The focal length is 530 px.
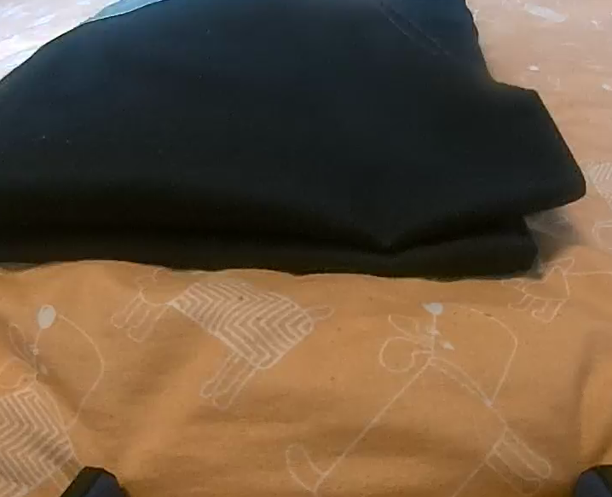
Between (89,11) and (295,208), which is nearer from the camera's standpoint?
(295,208)

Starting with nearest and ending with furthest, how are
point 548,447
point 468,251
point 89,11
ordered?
point 548,447
point 468,251
point 89,11

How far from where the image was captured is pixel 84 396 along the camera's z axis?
12.3cm

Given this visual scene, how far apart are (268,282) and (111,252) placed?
54 millimetres

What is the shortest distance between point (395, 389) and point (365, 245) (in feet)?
0.154

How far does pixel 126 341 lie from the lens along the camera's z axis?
13.1cm

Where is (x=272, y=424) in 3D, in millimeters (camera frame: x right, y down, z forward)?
(-8, 38, 110)

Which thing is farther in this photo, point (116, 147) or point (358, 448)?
point (116, 147)

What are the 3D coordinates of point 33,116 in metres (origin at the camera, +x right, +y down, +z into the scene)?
(-0.109, -0.057, 0.187)

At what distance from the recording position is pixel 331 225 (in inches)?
5.85

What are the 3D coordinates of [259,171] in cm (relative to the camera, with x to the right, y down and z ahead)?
(-1.4, -2.4, 16.0)

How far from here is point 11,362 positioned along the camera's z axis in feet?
0.435

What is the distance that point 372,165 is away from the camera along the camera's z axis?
0.537 ft

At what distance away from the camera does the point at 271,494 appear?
0.334ft

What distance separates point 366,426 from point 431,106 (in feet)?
0.409

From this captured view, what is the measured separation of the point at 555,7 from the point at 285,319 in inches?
15.17

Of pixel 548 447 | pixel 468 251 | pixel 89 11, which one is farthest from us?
pixel 89 11

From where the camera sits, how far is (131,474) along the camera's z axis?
10.8 cm

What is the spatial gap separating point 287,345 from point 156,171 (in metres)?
0.073

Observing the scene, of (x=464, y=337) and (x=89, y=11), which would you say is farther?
(x=89, y=11)

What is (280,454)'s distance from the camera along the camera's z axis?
0.106 metres

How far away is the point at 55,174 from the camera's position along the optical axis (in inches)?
6.35

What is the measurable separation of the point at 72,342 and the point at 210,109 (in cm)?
9.4
